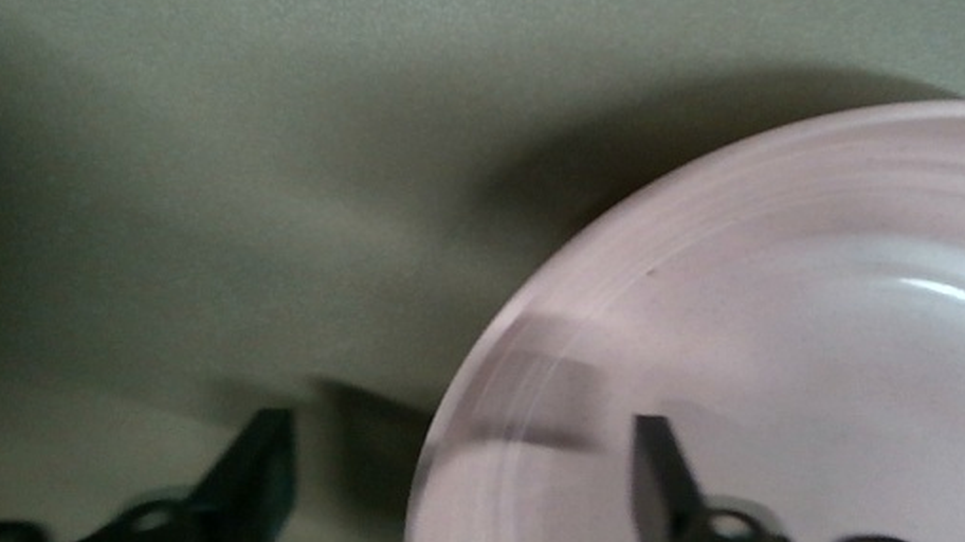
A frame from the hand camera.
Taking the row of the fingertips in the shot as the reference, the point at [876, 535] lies below it.
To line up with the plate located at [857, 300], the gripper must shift right.
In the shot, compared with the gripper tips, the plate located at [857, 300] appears higher.
